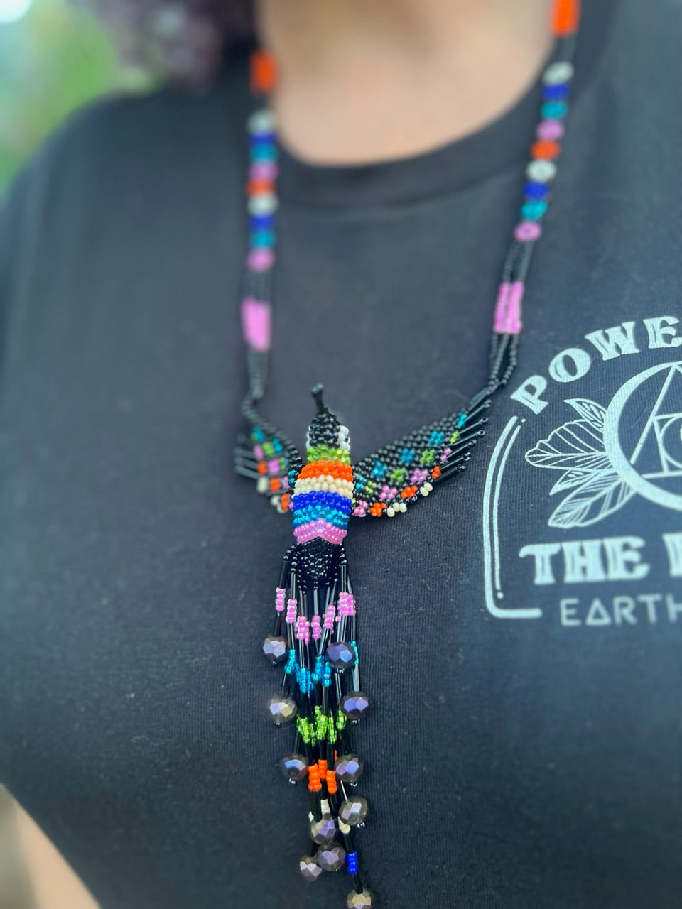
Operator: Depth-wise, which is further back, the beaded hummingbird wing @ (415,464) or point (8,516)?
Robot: point (8,516)
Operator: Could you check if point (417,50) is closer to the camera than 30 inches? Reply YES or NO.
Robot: YES
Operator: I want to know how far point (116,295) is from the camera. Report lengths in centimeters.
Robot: 39.9 centimeters
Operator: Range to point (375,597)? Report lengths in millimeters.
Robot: 295 millimeters
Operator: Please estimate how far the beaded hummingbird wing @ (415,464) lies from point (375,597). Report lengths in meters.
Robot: 0.039 meters
